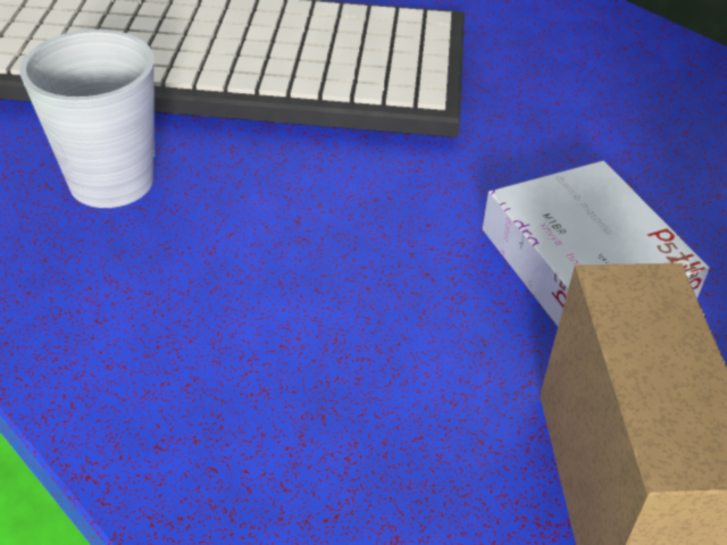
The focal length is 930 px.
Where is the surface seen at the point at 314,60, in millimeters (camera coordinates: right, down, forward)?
(-31, -132, 579)

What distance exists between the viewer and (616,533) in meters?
0.32

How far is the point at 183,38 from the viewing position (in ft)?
1.96

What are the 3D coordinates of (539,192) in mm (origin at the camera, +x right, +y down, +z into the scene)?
(90, -41, 476)

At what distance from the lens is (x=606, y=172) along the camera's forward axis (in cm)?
48.9

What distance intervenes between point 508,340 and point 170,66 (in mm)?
280

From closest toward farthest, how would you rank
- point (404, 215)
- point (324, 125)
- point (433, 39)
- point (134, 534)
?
1. point (134, 534)
2. point (404, 215)
3. point (324, 125)
4. point (433, 39)

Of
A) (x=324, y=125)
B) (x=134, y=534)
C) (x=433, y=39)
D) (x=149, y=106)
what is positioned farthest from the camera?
(x=433, y=39)

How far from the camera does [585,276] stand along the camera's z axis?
0.35 meters

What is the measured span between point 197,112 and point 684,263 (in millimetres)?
293

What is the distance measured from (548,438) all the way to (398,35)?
1.014 ft

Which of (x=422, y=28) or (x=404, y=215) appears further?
(x=422, y=28)

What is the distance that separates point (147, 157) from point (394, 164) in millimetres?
139

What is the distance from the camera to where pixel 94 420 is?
400 millimetres

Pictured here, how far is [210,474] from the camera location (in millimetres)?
382

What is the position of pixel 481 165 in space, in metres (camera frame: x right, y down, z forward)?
(0.068, -0.062, 0.535)

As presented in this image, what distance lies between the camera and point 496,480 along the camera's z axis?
38.4 centimetres

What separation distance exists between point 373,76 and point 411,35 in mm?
56

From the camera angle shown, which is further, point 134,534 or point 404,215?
point 404,215

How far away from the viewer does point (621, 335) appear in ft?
1.09

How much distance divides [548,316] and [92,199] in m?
0.25

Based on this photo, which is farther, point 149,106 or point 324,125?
point 324,125

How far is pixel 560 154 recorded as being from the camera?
1.786ft
